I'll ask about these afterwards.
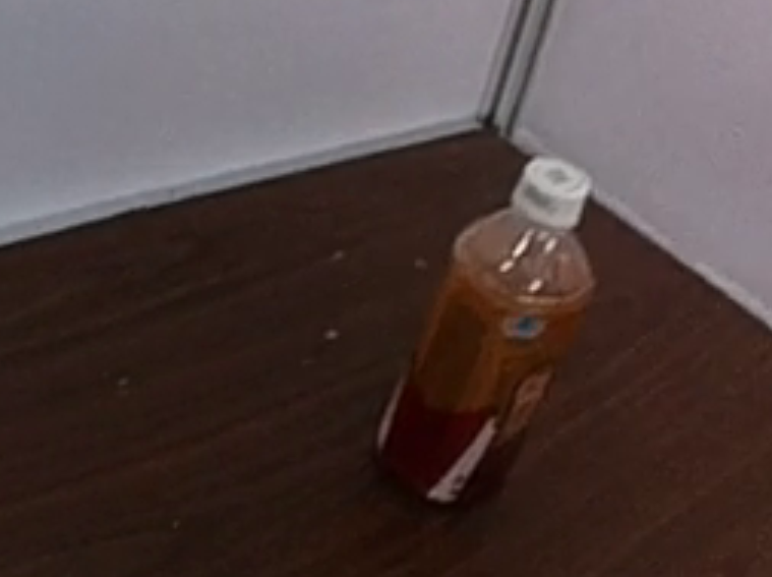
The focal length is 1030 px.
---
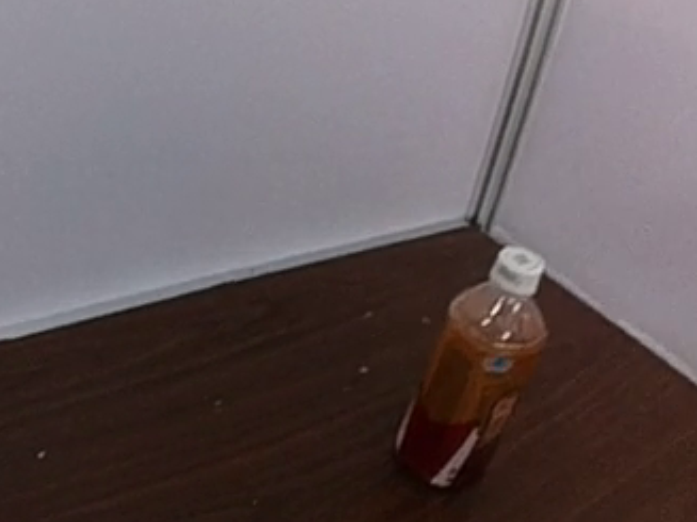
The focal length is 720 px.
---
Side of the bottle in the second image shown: right.
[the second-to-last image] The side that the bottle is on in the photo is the right.
